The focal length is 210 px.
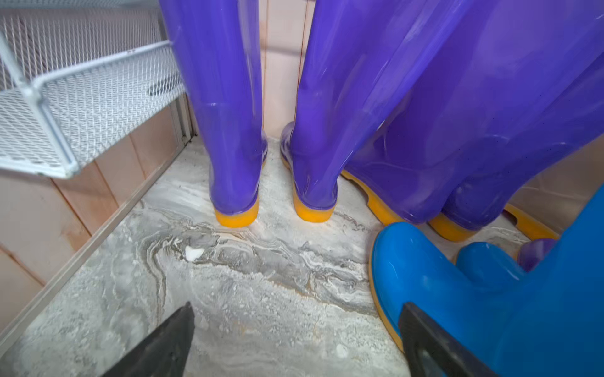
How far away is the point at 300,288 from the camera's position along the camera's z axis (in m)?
0.225

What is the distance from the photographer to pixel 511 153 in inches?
8.60

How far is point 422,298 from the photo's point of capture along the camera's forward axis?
18.9 cm

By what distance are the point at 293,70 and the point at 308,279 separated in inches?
14.27

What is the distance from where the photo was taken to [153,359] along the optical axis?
0.222 ft

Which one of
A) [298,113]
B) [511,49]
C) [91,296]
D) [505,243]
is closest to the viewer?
[511,49]

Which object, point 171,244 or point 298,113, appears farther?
point 298,113

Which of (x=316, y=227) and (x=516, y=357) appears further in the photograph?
(x=316, y=227)

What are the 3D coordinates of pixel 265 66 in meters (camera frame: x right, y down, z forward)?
(-0.061, -0.230, 0.411)

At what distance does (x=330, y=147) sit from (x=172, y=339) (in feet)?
0.673

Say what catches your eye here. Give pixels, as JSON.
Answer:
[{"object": "blue boots", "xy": [458, 294]}]

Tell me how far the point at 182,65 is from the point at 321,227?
0.730 ft

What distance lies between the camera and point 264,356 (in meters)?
0.178

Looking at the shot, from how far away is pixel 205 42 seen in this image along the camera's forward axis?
135 mm

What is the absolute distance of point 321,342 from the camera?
19.1cm

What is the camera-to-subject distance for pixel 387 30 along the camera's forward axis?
0.184m

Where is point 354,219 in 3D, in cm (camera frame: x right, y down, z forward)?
(8.4, 3.7, 30.9)

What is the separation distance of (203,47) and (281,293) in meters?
0.208
